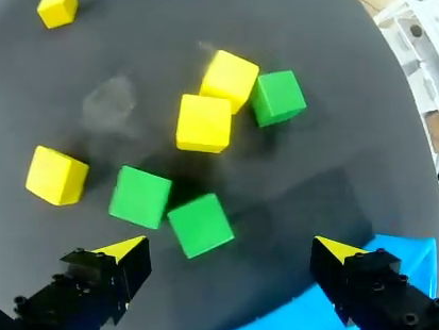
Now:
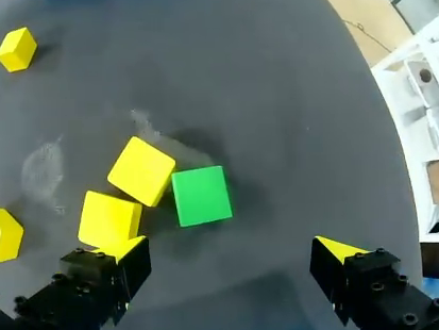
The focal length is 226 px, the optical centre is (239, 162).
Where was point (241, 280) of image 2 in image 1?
[312, 175]
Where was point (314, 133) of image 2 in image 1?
[342, 60]
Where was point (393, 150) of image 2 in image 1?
[401, 78]
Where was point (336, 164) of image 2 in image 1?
[362, 83]
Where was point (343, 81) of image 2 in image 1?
[355, 24]
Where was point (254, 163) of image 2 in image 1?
[305, 79]
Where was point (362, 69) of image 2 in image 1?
[367, 16]
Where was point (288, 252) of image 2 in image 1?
[342, 150]
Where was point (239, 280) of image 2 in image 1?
[311, 175]
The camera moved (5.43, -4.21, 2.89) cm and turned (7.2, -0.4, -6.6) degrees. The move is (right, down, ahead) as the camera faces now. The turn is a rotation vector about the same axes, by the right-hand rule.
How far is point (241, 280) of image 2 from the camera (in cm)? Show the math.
Same point in image 1: (312, 175)
Lens distortion: too large to triangulate
Depth by eye ≈ 13.8 cm
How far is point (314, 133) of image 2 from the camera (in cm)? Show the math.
Same point in image 1: (342, 60)
Lens distortion: too large to triangulate
Depth by eye ≈ 17.4 cm
